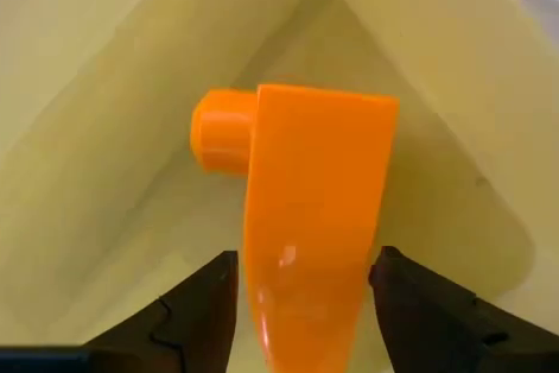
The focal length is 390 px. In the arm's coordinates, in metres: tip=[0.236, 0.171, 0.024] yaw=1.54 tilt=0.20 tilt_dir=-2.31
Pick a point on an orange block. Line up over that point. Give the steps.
Orange block: pixel (312, 231)
Where the gripper would land: (305, 264)
Error right in the image ≈ 0.003 m
Error up in the image ≈ 0.012 m
Image right, in the arm's axes = (cos(yaw), sin(yaw)) = (cos(1.54), sin(1.54)) = (0.031, 1.000)
Image up, in the arm's axes = (-sin(yaw), cos(yaw)) = (-1.000, 0.031)
Move = error right × image right + error up × image up = 0.003 × (0.031, 1.000) + 0.012 × (-1.000, 0.031) = (-0.012, 0.003) m
Goal = tip + move = (0.236, 0.171) + (-0.012, 0.003) = (0.224, 0.174) m
Length of the move = √((-0.012)² + 0.003²) = 0.012 m
Lined up before moving (within 0.02 m)? 0.012 < 0.02, so yes
